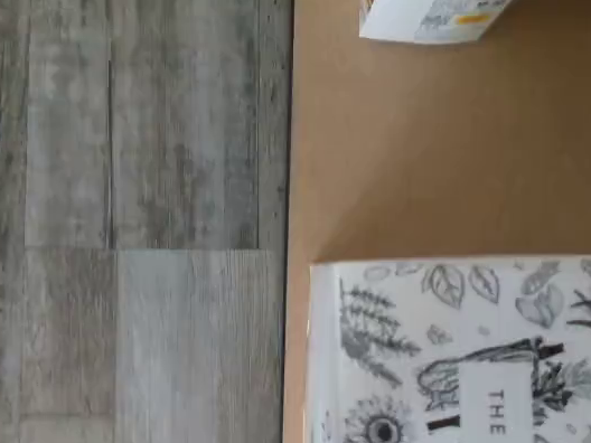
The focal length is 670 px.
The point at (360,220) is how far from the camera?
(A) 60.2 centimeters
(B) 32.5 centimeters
B
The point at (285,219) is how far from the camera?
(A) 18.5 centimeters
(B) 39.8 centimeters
B
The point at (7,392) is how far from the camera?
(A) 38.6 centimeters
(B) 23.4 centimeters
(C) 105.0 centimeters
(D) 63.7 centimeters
A
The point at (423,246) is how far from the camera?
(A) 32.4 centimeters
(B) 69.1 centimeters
A
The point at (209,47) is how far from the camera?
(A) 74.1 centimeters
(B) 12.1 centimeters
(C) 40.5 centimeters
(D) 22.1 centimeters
C
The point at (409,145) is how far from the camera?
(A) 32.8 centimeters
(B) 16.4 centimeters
A
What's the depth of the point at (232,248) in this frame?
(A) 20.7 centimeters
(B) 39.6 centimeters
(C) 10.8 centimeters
B
